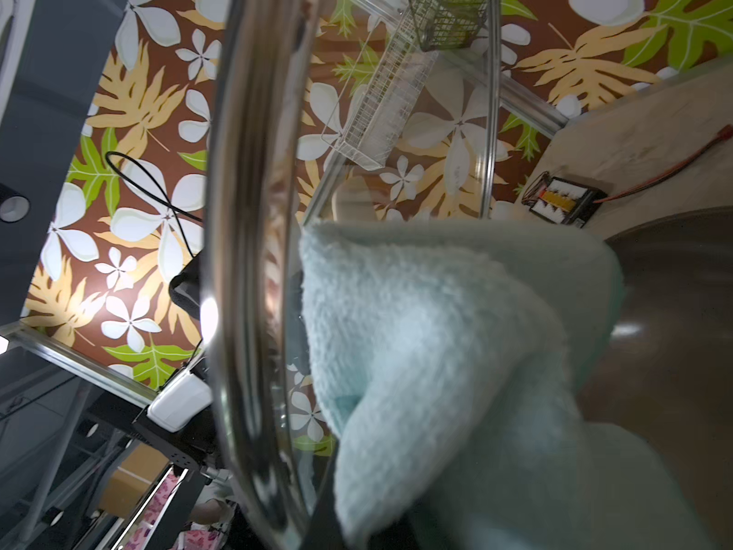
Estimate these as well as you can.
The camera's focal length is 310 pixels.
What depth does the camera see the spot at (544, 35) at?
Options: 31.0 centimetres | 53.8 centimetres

53.8 centimetres

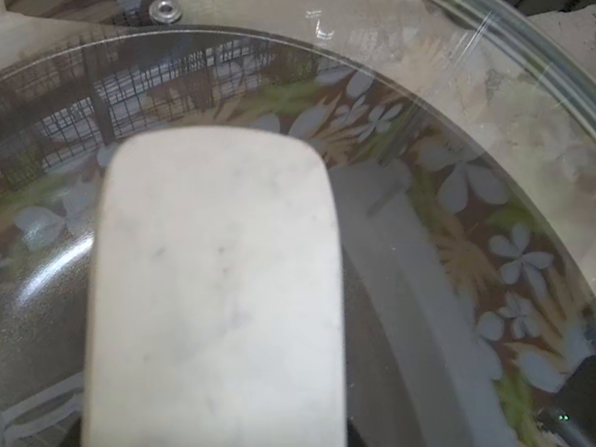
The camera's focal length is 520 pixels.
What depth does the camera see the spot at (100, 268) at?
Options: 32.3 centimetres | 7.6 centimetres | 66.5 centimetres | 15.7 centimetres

7.6 centimetres

